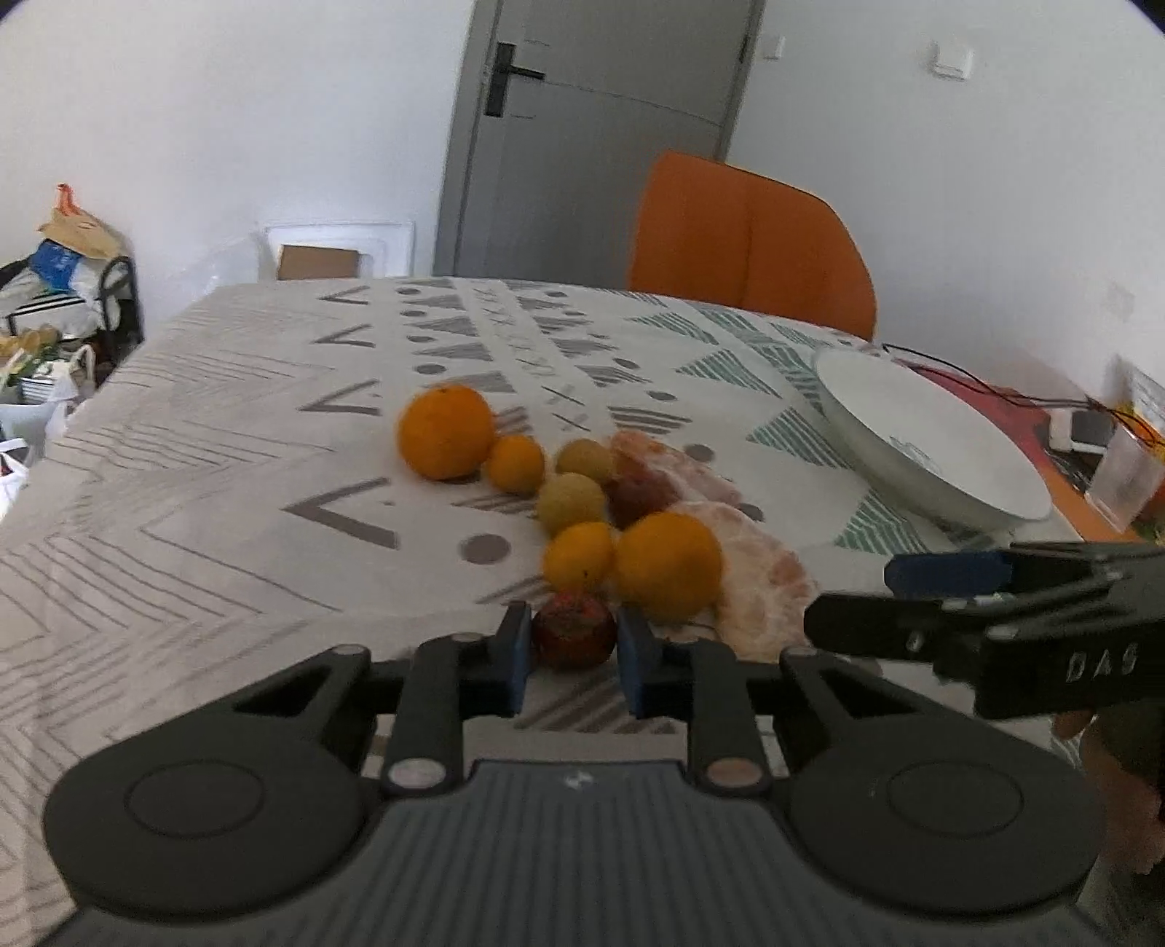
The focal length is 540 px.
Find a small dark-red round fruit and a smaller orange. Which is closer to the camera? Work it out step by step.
Small dark-red round fruit: at (574, 631), depth ≈ 13.9 cm
Smaller orange: at (579, 556), depth ≈ 18.1 cm
Compare the depths: 13.9 < 18.1
Closer to the camera: small dark-red round fruit
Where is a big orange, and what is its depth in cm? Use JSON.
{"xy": [446, 432], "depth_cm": 21.4}
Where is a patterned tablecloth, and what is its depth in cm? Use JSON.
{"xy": [219, 467], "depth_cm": 19.9}
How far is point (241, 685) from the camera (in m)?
0.13
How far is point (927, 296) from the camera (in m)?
0.93
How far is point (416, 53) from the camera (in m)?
1.10
